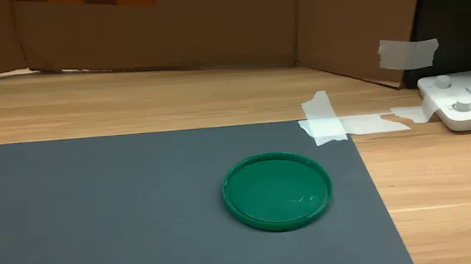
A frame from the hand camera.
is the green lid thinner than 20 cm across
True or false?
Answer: True
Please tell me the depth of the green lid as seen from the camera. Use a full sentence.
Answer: The estimated depth of the green lid from the camera is 40.2 cm.
